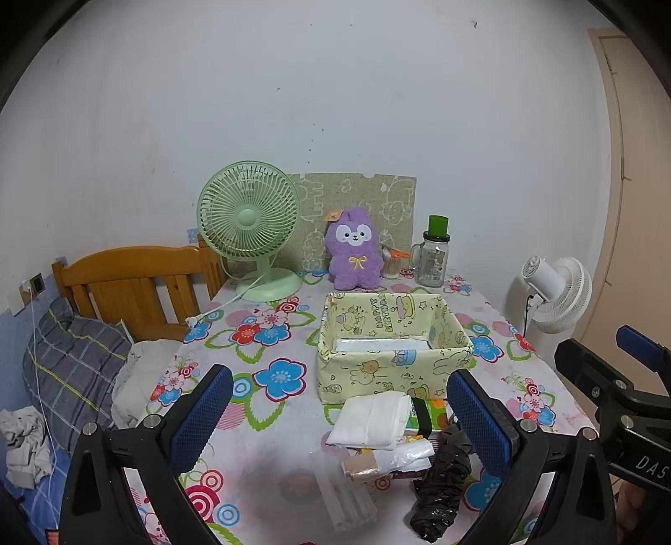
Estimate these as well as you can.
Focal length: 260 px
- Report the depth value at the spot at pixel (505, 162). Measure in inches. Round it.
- Maybe 25 inches.
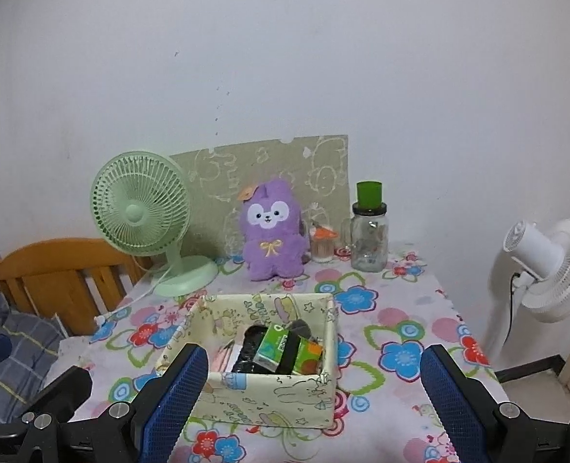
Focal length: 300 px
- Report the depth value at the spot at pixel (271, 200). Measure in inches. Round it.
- Maybe 26 inches.
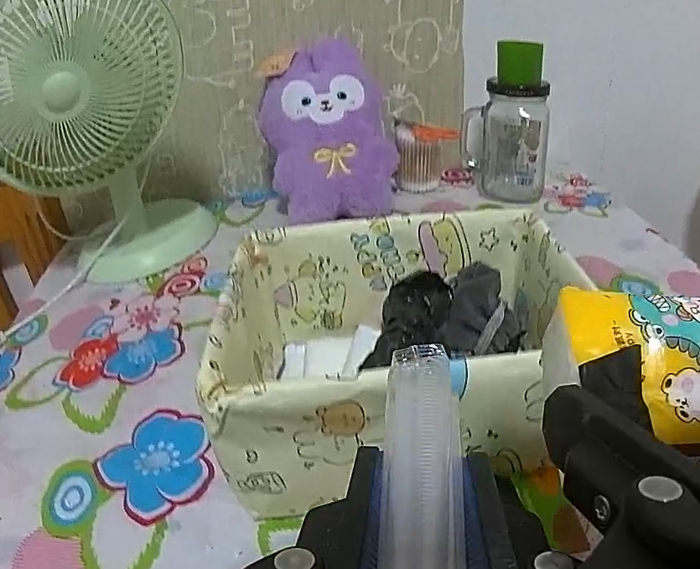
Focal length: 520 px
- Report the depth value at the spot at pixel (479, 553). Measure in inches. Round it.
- Maybe 3 inches.
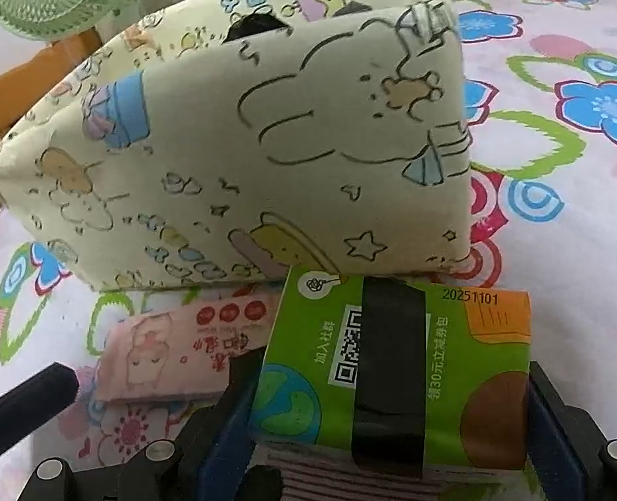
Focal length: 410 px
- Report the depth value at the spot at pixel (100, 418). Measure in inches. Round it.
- Maybe 6 inches.
